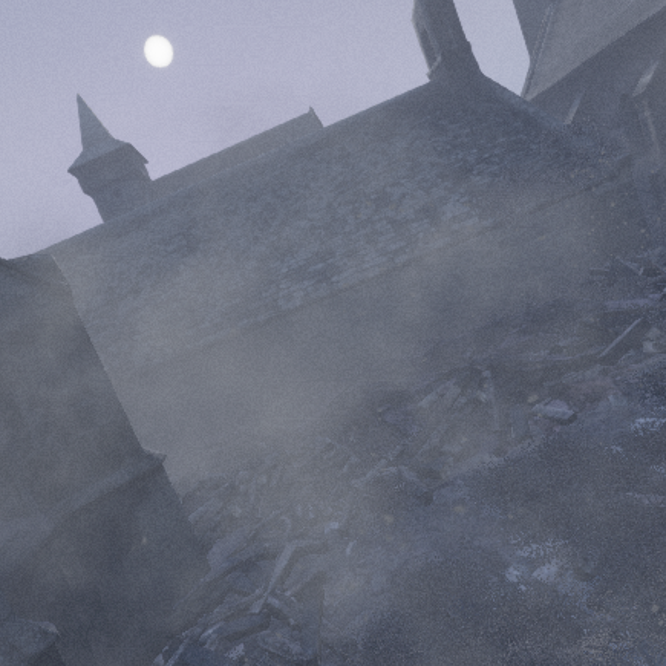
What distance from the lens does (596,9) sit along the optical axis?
21600mm

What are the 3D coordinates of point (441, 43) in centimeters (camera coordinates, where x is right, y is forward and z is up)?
(441, 2089, 1198)

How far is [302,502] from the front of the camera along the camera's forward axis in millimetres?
8567

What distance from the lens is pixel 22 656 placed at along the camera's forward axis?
299 centimetres

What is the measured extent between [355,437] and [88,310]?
12523mm

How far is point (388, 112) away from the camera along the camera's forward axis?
21141mm

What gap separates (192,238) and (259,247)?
3.24m

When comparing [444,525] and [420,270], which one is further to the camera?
[420,270]

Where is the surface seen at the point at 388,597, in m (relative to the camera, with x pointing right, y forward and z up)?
(0.62, 5.75, -3.09)

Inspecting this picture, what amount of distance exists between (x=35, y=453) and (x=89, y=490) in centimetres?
80

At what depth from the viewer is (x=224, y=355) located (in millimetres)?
15748

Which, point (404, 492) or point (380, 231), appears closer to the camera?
point (404, 492)

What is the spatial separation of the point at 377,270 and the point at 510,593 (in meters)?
11.8

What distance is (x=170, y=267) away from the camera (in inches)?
716

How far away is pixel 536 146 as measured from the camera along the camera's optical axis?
17550 millimetres

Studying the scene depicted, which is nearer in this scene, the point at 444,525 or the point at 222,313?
the point at 444,525

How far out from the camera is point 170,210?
20674 mm

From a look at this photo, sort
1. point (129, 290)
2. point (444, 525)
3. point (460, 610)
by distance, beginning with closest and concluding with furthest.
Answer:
point (460, 610), point (444, 525), point (129, 290)

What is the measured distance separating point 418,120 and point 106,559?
1934 cm

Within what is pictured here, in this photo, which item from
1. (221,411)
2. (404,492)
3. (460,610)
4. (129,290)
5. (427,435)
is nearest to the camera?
(460,610)

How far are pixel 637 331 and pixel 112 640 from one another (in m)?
10.1

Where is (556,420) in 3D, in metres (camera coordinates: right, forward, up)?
(3.59, 8.27, -1.42)

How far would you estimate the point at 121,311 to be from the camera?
56.7ft
